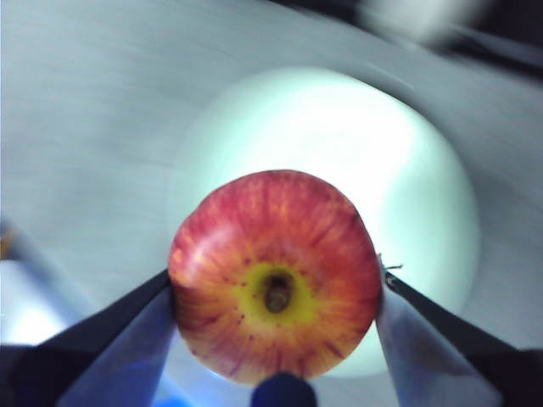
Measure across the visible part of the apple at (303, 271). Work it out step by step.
True size ≈ 6.4 cm
Endpoints: (173, 290), (379, 261)
Size in pixels = √((379 − 173)² + (290 − 261)²) = 208 px
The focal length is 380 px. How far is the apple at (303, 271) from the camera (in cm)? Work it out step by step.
Depth = focal length × true size ÷ size in pixels = 380 × 6.4 ÷ 208 = 11.7 cm
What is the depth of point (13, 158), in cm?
43.3
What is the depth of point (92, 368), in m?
0.082
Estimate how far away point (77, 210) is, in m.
0.384
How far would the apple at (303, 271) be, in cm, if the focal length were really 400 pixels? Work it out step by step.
Depth = focal length × true size ÷ size in pixels = 400 × 6.4 ÷ 208 = 12.3 cm
